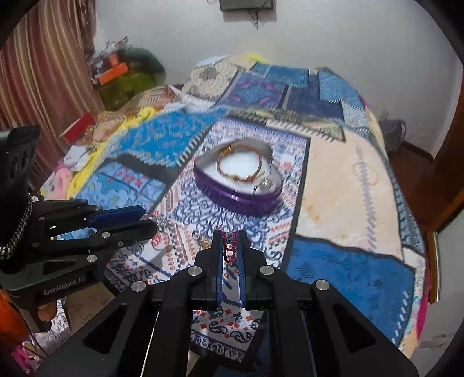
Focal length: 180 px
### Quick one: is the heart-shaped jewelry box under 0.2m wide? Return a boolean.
True

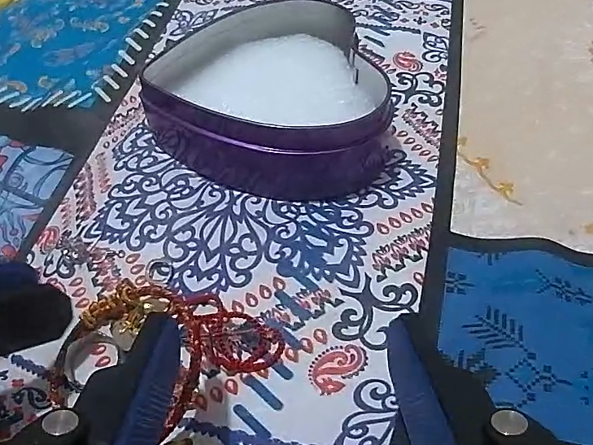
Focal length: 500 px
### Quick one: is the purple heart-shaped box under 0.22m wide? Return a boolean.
True

